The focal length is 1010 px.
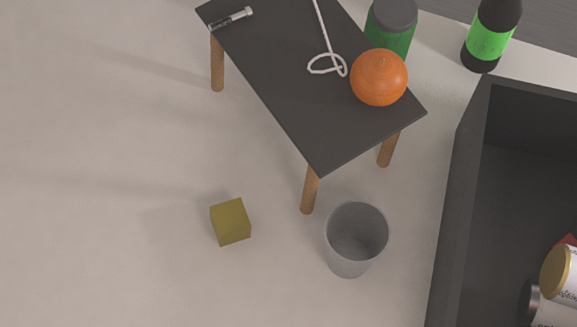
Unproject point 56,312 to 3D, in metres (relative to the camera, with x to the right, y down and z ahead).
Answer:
(-0.307, 0.197, 1.334)

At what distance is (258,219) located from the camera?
1407 millimetres

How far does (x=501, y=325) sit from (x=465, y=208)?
0.690 feet

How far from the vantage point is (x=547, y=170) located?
1.47 m

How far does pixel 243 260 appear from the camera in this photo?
138.1cm

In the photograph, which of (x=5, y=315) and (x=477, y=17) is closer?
(x=5, y=315)

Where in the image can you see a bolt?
[232, 18]

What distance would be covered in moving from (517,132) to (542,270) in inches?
8.87

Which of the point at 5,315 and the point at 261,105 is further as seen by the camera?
the point at 261,105

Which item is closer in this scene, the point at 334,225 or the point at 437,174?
the point at 334,225

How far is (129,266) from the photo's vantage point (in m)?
1.37

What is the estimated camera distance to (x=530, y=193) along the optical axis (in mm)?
1448

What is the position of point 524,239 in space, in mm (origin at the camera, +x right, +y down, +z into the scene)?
(332, 107, 1417)

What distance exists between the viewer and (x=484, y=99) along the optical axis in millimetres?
1316

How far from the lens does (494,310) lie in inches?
53.92

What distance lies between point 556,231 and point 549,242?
0.02 m

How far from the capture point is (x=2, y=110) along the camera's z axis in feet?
4.77

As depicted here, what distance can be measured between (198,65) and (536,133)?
1.653 feet

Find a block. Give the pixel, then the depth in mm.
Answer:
(230, 221), 1355 mm
